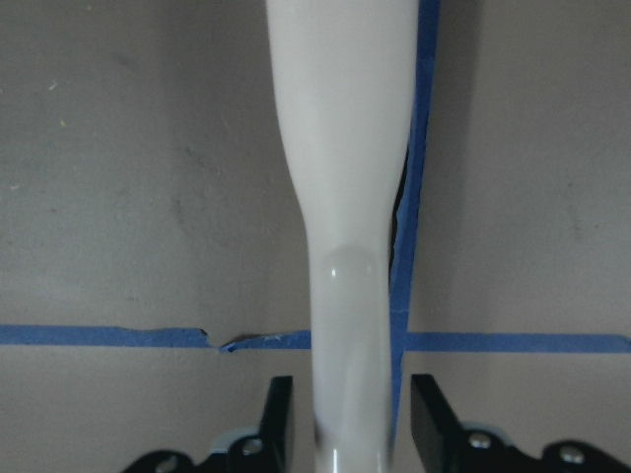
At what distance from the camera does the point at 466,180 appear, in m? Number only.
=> 0.180
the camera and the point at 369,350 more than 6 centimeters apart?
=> yep
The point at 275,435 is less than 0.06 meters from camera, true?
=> nope
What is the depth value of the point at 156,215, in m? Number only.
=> 0.184
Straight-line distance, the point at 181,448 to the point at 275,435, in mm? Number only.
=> 129
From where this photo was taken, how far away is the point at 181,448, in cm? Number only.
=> 22.3
